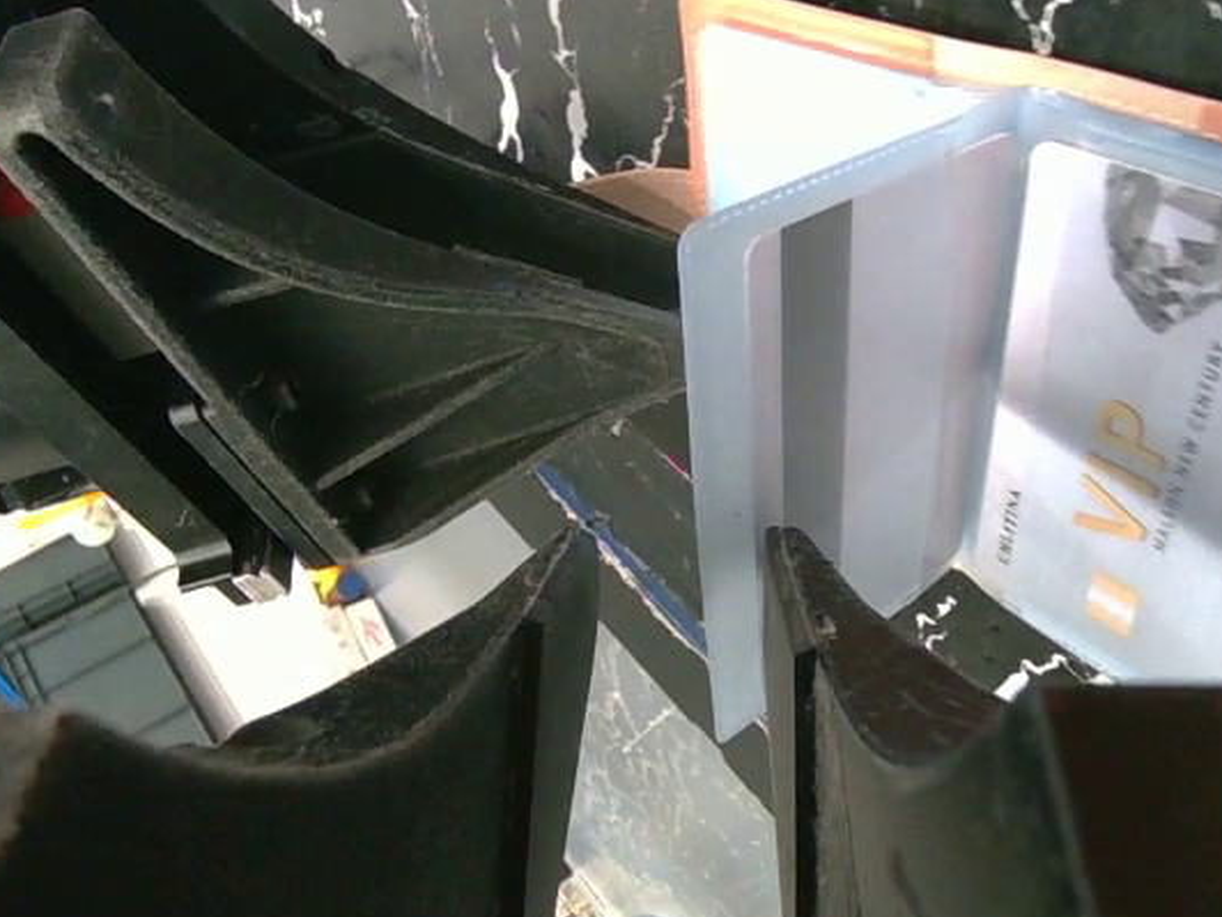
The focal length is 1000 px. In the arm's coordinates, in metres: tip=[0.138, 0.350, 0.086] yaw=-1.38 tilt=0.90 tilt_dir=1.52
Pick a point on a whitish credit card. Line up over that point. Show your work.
Whitish credit card: at (1220, 325)
Where the gripper would land: (942, 388)
Offset right in the image ≈ 0.043 m
Offset up in the image ≈ 0.037 m
Image right, in the arm's axes = (cos(yaw), sin(yaw)) = (cos(-1.38), sin(-1.38)) = (0.190, -0.982)
Image up, in the arm's axes = (-sin(yaw), cos(yaw)) = (0.982, 0.190)
Move = offset right × image right + offset up × image up = 0.043 × (0.190, -0.982) + 0.037 × (0.982, 0.190) = (0.045, -0.035) m
New position = tip + move = (0.138, 0.350) + (0.045, -0.035) = (0.183, 0.315) m
Distance to move = √(0.045² + (-0.035)²) = 0.057 m
Lined up before the move (within 0.02 m)? 0.057 ≥ 0.02, so no
